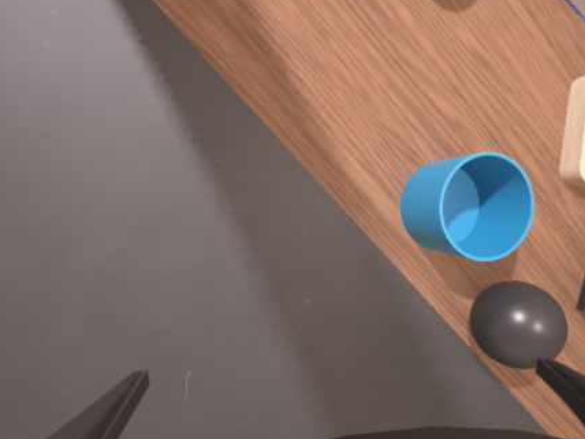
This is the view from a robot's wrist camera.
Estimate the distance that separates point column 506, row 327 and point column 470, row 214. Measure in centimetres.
9.4

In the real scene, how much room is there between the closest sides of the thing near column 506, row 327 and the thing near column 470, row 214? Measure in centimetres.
3.2

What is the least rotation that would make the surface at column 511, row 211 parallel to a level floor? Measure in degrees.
90

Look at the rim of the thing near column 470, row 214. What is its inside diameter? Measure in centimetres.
7.0

